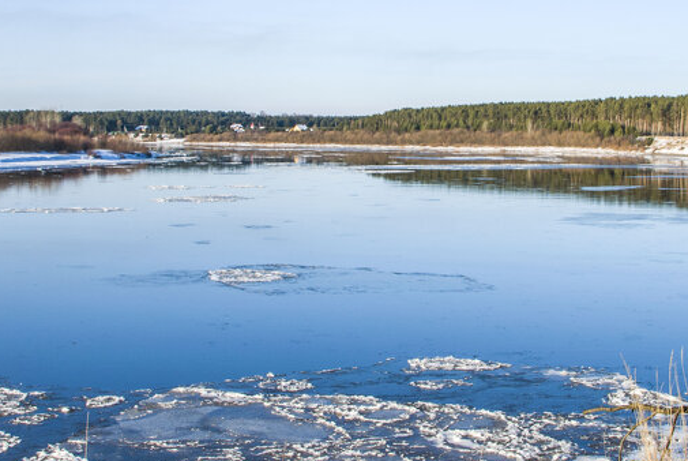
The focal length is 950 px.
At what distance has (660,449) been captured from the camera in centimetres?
751

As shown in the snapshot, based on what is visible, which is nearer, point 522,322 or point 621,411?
point 621,411

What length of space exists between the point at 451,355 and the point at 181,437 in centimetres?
390

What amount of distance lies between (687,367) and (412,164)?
61713 mm

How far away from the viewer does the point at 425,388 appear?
398 inches

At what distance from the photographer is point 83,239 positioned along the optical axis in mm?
24033

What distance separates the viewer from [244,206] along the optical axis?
33.8 m

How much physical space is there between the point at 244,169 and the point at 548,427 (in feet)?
183

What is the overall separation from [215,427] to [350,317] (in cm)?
514

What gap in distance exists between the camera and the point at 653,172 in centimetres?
5660

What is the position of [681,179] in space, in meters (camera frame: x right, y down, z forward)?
(18.02, -2.67, 48.99)

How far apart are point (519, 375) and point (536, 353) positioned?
3.70ft

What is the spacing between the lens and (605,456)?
783cm

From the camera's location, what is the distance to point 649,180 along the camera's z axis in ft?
157

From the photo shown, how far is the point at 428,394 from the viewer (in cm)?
985

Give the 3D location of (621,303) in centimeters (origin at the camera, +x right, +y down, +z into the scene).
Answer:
(433, 113, 1459)

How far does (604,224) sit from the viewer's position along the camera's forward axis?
26383mm

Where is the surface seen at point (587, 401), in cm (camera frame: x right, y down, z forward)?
(243, 168, 946)

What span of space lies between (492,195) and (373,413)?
29387mm
